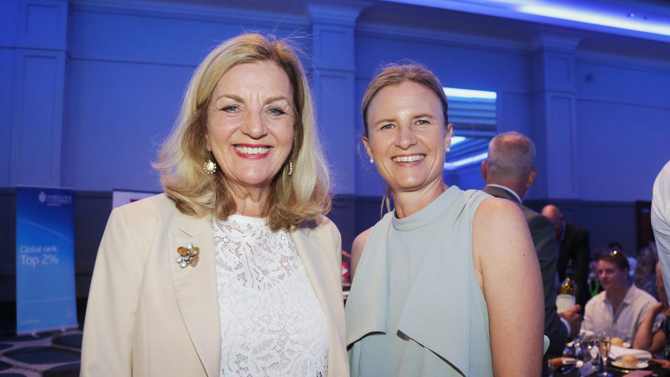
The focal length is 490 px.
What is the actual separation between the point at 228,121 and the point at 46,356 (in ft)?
13.8

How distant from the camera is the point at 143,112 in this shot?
283 inches

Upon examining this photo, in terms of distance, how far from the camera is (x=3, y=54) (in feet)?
21.4

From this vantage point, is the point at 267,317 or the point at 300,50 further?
the point at 300,50

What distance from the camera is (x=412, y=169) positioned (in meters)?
1.58

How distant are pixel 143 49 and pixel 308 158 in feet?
20.7

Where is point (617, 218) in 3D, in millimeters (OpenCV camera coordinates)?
(5220, 555, 9102)

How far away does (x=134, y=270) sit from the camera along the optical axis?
51.1 inches

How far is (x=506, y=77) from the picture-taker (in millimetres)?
8734

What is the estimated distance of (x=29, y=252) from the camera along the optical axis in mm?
5371

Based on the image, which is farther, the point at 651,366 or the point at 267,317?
the point at 651,366

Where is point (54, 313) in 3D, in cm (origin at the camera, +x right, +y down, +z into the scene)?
(-311, 139, 546)

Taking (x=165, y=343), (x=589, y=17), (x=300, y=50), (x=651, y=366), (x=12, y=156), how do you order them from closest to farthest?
(x=165, y=343)
(x=300, y=50)
(x=651, y=366)
(x=12, y=156)
(x=589, y=17)

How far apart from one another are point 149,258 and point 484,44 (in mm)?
8376

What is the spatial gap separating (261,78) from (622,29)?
846cm

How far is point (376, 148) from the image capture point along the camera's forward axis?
1637 millimetres

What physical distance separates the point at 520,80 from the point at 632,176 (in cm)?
298

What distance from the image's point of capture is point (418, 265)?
5.04ft

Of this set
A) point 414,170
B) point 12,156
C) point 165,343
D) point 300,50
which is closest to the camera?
point 165,343

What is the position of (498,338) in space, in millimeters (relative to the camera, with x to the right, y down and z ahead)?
(439, 403, 1324)

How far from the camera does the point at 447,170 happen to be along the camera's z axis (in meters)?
2.43

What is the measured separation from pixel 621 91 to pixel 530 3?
375 centimetres

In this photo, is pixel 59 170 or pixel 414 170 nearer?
pixel 414 170
